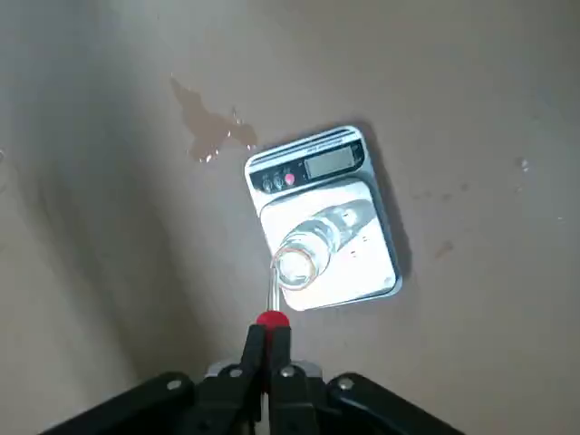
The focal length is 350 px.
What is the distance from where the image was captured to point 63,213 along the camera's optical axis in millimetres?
548

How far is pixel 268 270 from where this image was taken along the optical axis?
1.559ft

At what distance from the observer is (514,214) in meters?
0.380

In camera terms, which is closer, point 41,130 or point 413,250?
point 413,250

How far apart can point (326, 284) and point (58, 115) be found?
1.498 ft

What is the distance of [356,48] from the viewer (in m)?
0.384

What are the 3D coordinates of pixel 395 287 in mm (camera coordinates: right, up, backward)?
(120, -79, -402)

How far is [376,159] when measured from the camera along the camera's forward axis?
0.405m

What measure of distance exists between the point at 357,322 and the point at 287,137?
253 millimetres

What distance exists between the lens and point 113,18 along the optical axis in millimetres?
453

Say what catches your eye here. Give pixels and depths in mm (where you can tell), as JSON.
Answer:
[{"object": "small grey display", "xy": [330, 163], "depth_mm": 400}, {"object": "silver-grey rectangular electronic balance", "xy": [376, 277], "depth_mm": 405}, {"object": "red-bulbed glass dropper", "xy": [273, 319]}]

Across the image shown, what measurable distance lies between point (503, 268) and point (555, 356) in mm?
121

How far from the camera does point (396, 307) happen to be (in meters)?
0.440

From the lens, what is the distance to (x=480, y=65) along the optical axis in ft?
1.170

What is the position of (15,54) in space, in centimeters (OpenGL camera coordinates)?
(-39.9, 23.8, -50.6)

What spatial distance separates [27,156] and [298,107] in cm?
44.0

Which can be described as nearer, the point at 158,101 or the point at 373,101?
the point at 373,101

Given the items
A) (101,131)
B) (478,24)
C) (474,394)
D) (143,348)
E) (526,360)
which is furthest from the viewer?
(143,348)
